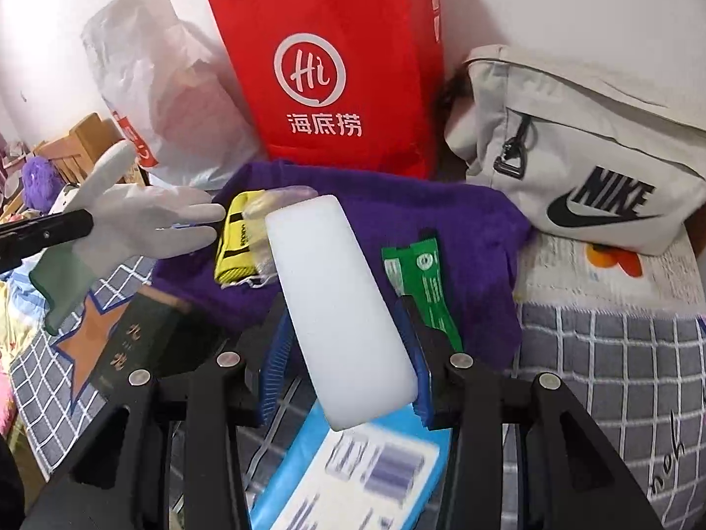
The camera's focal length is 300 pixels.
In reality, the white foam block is 28 millimeters wide.
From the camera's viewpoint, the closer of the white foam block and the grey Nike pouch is the white foam block.
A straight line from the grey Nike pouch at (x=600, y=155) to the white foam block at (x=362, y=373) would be 272 millimeters long.
